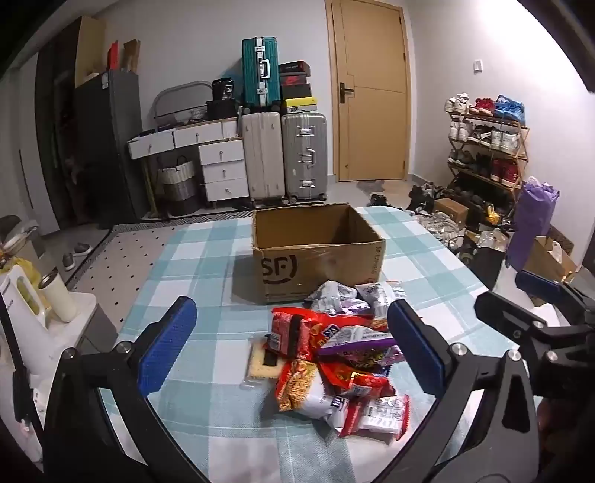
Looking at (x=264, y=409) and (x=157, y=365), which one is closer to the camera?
(x=157, y=365)

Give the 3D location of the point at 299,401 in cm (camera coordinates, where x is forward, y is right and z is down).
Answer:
(20.3, 0.8, 18.4)

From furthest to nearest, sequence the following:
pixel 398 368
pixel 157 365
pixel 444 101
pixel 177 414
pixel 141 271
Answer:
pixel 444 101 → pixel 141 271 → pixel 398 368 → pixel 177 414 → pixel 157 365

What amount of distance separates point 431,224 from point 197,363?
1720 mm

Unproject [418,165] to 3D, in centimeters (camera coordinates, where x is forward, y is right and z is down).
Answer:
(249.7, 160.2, -87.8)

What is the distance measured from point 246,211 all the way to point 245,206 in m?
0.077

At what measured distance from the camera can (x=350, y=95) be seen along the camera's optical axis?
7.175 feet

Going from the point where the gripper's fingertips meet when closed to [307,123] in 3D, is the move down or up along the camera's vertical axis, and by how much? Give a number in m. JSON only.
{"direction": "up", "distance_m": 1.009}

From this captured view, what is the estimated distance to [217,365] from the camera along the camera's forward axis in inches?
11.75

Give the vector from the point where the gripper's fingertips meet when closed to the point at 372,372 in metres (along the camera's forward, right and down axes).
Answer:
(0.098, 0.097, 0.132)

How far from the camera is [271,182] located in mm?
2072

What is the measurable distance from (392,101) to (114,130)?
2983 millimetres

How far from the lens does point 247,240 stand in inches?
24.75

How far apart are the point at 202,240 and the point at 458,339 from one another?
0.680m

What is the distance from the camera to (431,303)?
0.384m

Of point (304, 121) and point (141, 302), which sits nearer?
point (141, 302)

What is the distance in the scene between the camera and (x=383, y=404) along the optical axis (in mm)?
203

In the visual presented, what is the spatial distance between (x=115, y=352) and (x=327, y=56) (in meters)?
2.778

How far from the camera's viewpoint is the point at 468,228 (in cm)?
148.1

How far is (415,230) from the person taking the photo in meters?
0.640

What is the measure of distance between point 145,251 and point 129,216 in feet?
2.036

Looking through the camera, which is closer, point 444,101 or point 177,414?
point 177,414

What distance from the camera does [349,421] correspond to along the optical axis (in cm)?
19.2

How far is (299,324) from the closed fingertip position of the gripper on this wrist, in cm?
16.1

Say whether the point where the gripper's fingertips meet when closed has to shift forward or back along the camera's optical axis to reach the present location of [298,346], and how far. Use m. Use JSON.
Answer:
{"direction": "forward", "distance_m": 0.142}

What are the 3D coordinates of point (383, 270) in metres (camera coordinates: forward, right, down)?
(0.492, 0.209, 0.081)

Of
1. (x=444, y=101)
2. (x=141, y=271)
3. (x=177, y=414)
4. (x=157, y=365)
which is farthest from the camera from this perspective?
(x=444, y=101)
